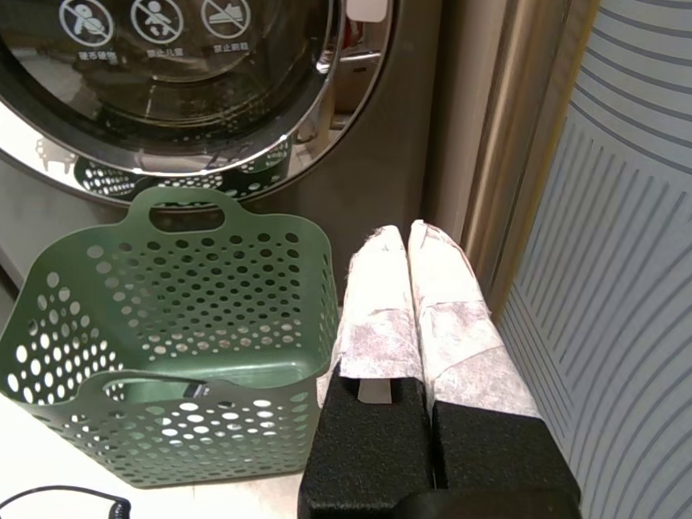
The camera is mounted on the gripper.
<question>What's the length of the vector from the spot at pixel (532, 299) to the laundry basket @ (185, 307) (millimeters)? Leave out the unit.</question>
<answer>560</answer>
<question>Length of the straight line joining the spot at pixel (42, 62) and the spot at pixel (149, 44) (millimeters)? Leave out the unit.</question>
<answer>118</answer>
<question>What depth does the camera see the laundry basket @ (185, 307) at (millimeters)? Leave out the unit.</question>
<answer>813</answer>
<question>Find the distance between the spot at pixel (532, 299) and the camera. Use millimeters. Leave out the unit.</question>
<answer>429</answer>
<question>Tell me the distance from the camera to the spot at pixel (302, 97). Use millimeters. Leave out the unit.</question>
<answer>665</answer>
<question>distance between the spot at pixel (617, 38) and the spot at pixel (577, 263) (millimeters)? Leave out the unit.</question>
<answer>145</answer>
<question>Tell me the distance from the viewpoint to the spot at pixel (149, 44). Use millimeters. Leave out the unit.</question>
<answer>586</answer>
